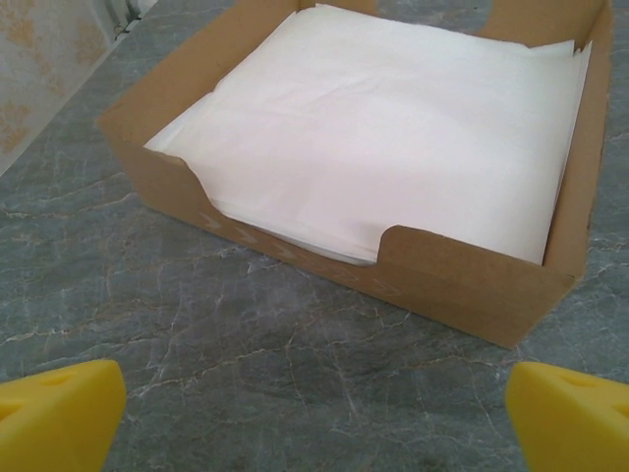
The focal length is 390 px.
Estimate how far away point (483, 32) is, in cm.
26.3
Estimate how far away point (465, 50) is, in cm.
25.4
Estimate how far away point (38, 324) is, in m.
0.183
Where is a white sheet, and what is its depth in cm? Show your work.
Location: (361, 125)
Edges: (186, 112), (562, 167)
Size in the image = sqrt((562 - 186)^2 + (167 - 112)^2) = 380 px
True size ≈ 20.4 cm
Distance from the camera = focal length * true size / size in the image = 390 * 20.4 / 380 = 20.9 cm
